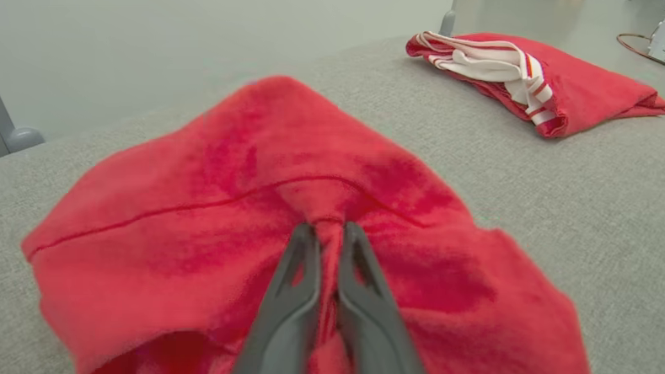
Relative to the camera, the spot at (83, 47) sits at a depth of 51.6 centimeters.
Of the spot at (483, 115) and the spot at (18, 222), the one with the larger depth is the spot at (483, 115).
In camera coordinates, the spot at (17, 282) has a depth of 18.8 centimeters.
The distance from the camera to the spot at (635, 370) comes out to 19.7 centimeters.
From the look of it, the spot at (652, 123) is 43.6 centimeters from the camera.
